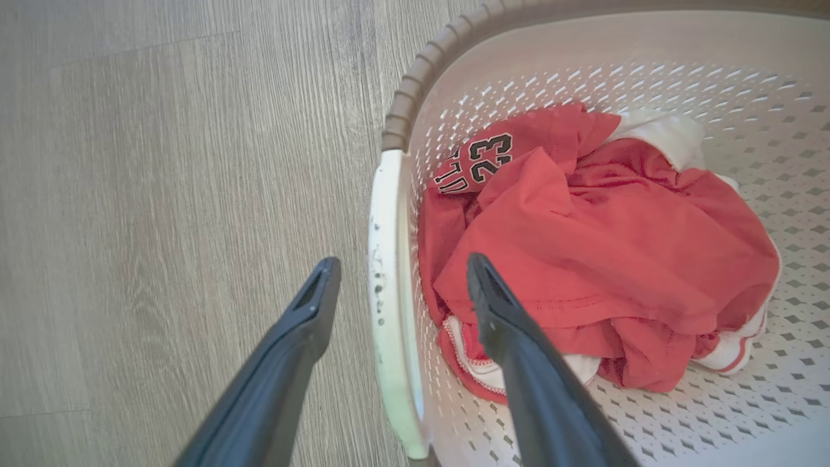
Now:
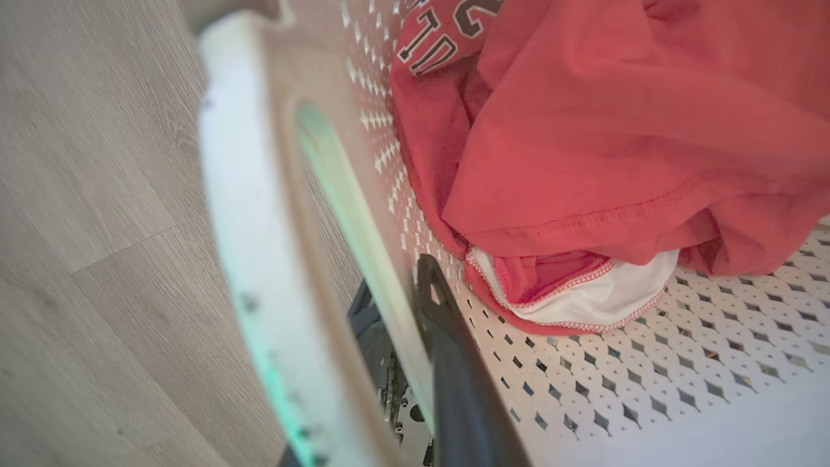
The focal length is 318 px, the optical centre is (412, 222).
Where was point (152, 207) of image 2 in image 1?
[68, 376]
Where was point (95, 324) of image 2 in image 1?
out of view
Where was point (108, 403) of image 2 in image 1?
out of view
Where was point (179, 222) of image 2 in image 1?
[94, 407]
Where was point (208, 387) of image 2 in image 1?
out of view
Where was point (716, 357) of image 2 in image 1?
out of view
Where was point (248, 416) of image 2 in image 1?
out of view
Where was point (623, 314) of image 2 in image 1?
out of view
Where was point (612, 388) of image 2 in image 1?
out of view
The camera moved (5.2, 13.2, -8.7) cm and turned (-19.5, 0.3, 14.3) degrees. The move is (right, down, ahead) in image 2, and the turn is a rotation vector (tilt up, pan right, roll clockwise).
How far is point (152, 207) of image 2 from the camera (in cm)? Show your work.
Match in image 1: (68, 376)
Lens distortion: too large to triangulate
Depth by eye ≈ 39.4 cm
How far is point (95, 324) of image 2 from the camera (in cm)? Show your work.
Match in image 1: out of view, so can't triangulate
Depth by eye ≈ 43.7 cm
